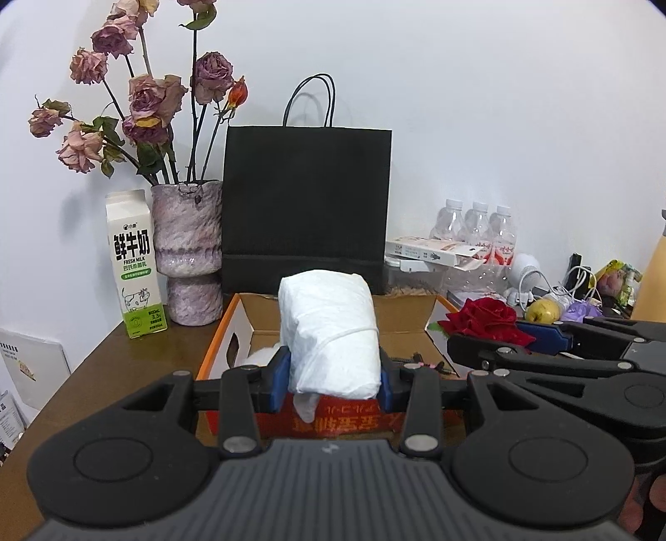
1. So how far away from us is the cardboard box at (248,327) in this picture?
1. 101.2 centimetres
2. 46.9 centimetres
2.
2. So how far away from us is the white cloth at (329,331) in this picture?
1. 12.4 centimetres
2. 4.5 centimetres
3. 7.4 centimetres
1.
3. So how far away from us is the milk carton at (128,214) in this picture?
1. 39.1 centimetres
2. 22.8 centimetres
1.
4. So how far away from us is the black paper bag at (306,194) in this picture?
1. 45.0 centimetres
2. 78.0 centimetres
1.
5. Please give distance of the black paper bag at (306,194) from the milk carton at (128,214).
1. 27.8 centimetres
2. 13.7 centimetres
1.
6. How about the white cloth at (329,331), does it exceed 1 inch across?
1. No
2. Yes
2.
